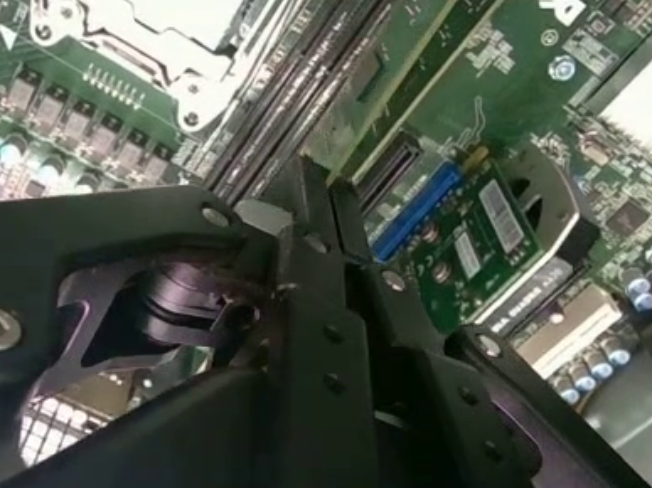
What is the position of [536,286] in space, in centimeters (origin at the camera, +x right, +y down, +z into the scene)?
(5.6, 1.2, 18.5)

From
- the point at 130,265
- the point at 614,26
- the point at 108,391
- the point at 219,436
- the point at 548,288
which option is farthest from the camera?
the point at 108,391

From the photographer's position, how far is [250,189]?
245mm

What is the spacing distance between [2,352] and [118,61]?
165 mm

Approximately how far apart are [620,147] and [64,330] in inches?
8.12

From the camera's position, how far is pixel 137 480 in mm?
67

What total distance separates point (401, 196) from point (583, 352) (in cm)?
11.2

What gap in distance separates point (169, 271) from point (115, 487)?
0.052m

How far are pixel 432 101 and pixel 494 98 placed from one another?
21mm

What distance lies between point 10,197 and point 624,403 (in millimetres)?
261

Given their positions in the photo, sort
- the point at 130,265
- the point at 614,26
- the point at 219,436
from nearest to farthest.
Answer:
1. the point at 219,436
2. the point at 130,265
3. the point at 614,26

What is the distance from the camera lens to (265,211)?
144mm

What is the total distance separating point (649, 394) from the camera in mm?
279

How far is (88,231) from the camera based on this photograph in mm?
94

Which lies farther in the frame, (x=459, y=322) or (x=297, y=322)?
(x=459, y=322)

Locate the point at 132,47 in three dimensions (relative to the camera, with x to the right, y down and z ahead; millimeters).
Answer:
(-63, -64, 211)

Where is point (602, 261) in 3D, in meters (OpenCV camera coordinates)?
(0.106, 0.007, 0.266)

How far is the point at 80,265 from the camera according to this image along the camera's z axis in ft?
0.290

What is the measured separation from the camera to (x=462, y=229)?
21.5 cm

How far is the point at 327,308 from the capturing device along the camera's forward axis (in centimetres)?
10.3

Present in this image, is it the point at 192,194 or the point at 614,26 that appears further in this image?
the point at 614,26

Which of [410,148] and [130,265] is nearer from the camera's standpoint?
[130,265]

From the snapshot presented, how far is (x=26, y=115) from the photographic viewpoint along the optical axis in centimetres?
22.7
